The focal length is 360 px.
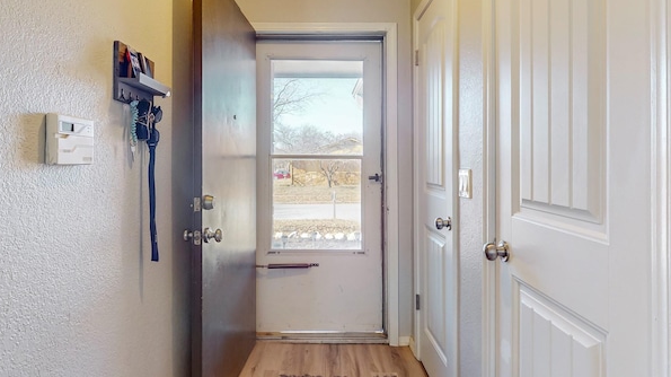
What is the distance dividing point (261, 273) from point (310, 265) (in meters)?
0.32

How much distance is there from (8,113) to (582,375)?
4.36 feet

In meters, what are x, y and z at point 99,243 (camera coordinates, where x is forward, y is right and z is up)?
(1.01, -0.68, -0.16)

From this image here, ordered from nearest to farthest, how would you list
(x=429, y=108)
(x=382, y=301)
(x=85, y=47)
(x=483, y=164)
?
(x=85, y=47) → (x=483, y=164) → (x=429, y=108) → (x=382, y=301)

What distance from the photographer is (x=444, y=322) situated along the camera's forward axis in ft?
5.50

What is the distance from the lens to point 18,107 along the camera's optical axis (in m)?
0.74

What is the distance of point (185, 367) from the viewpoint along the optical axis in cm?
159

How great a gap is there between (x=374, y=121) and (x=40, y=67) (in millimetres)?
1766

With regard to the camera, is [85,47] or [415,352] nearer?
[85,47]

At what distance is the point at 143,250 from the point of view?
4.11 ft

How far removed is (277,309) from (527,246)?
5.55 ft

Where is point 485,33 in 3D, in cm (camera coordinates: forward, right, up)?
(123, 50, 52)

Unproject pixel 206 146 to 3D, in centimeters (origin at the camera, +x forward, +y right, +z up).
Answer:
(146, -53, 17)

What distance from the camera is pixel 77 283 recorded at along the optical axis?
0.92 metres

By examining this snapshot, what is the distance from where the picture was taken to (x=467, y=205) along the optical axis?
1413 mm

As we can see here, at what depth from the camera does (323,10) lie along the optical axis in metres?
2.21

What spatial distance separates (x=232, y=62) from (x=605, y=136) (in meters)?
1.55

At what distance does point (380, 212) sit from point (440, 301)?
0.72 meters

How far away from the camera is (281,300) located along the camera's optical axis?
2293mm

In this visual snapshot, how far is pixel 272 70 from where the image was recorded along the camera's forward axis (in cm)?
229

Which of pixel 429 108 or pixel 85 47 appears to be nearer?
pixel 85 47

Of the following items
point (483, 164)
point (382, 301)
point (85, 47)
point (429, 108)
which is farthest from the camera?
point (382, 301)

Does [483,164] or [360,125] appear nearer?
[483,164]
